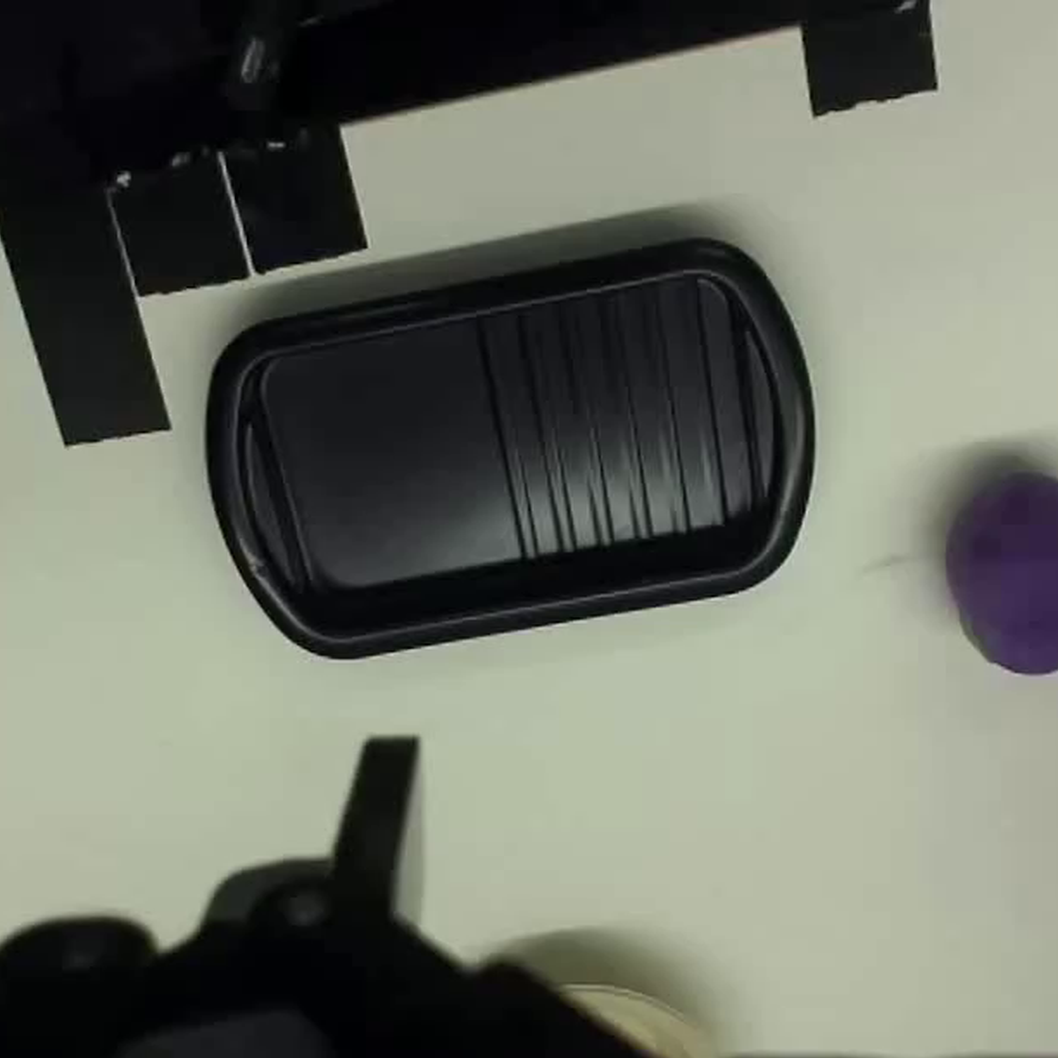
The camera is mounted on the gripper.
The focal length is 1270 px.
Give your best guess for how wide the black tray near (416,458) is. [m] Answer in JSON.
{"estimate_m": 0.157}
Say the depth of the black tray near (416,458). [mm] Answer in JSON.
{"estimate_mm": 571}
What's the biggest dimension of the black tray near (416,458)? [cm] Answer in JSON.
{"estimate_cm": 26.6}
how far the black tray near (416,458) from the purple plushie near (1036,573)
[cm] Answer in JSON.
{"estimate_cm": 27.2}
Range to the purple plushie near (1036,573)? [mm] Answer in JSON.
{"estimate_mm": 536}
